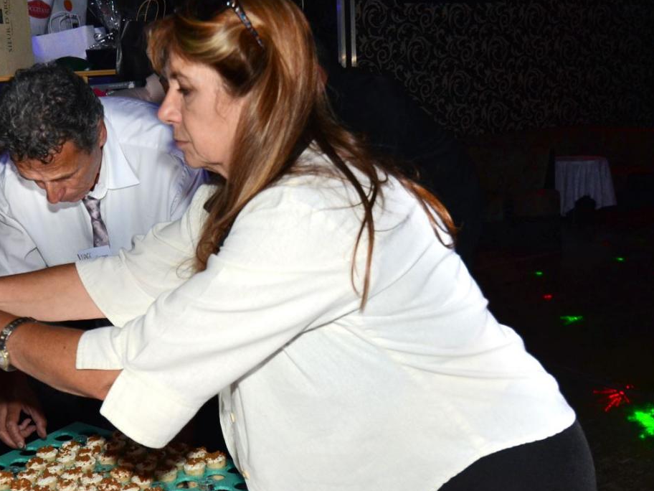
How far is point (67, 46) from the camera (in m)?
3.53
